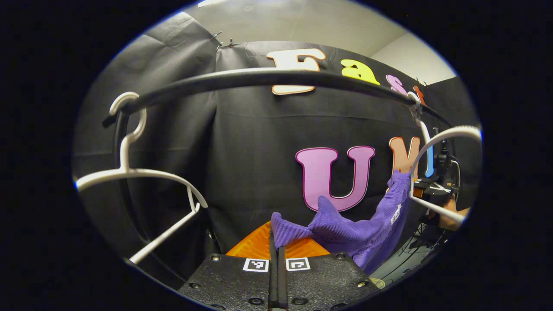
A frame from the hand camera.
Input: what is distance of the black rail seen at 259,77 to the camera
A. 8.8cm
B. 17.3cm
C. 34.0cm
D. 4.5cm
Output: A
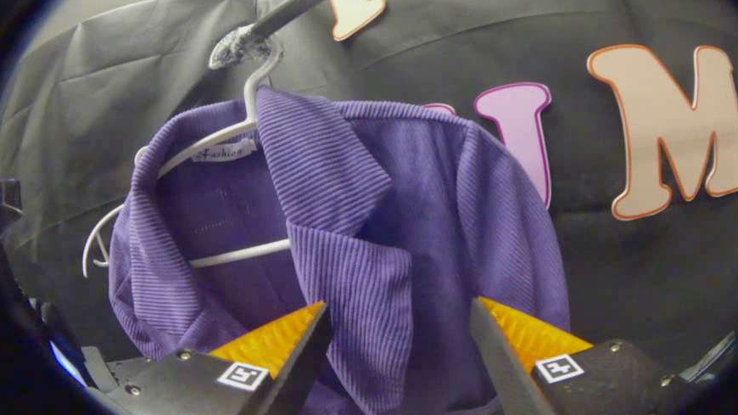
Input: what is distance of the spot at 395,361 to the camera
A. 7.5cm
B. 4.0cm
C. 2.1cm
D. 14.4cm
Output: D
